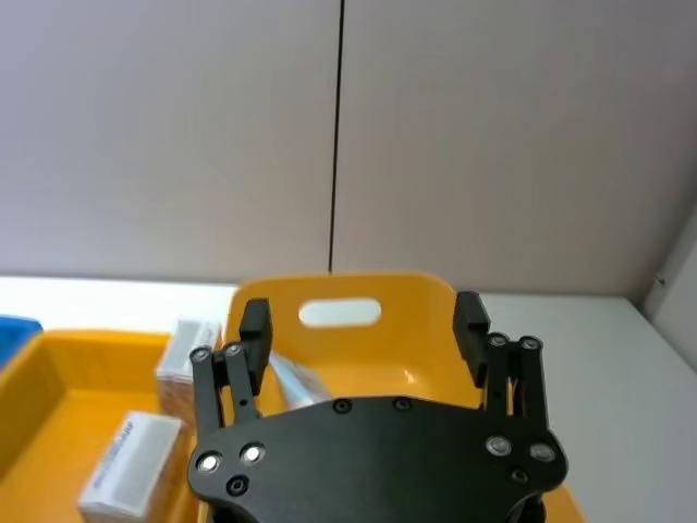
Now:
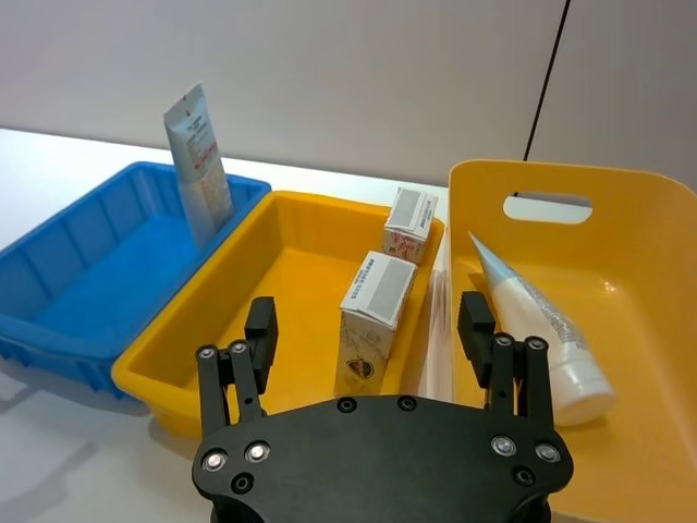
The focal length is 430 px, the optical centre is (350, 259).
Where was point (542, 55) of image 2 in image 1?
[325, 166]
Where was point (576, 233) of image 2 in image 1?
[372, 332]
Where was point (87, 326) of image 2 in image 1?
out of view
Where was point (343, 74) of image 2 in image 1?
[136, 186]
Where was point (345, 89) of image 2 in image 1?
[141, 200]
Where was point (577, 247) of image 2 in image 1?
[376, 344]
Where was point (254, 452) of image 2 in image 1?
on the gripper
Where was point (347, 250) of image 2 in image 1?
[142, 382]
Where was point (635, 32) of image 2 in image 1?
[396, 149]
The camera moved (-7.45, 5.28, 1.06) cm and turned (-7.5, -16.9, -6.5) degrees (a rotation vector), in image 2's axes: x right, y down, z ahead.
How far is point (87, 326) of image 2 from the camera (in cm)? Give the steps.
In image 1: out of view, so can't triangulate
Estimated depth ≈ 38.0 cm
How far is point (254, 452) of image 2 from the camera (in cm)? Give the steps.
In image 1: it moves with the camera, so can't triangulate
Estimated depth ≈ 10.7 cm
